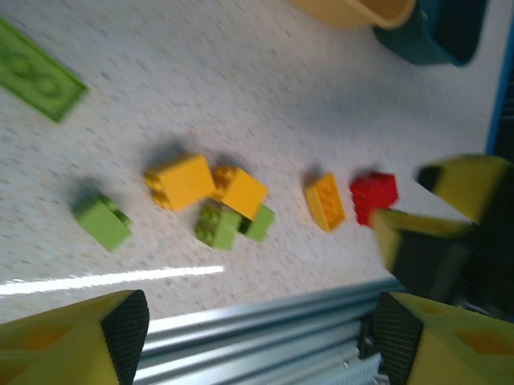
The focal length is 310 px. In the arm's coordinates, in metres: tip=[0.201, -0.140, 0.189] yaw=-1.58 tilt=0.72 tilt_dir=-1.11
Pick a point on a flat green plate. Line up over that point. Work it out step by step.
Flat green plate: pixel (39, 71)
Where the gripper would land: (122, 211)
Gap right in the image ≈ -0.039 m
Gap up in the image ≈ 0.091 m
Image right, in the arm's axes = (cos(yaw), sin(yaw)) = (cos(-1.58), sin(-1.58)) = (-0.009, -1.000)
Image up, in the arm's axes = (-sin(yaw), cos(yaw)) = (1.000, -0.009)
Move = gap right * image right + gap up * image up = -0.039 * (-0.009, -1.000) + 0.091 * (1.000, -0.009) = (0.091, 0.038) m
New position = tip + move = (0.201, -0.140) + (0.091, 0.038) = (0.292, -0.102) m
Distance to move = sqrt(0.091^2 + 0.038^2) = 0.099 m
Lined up to begin with (within 0.02 m)? 0.099 >= 0.02, so no
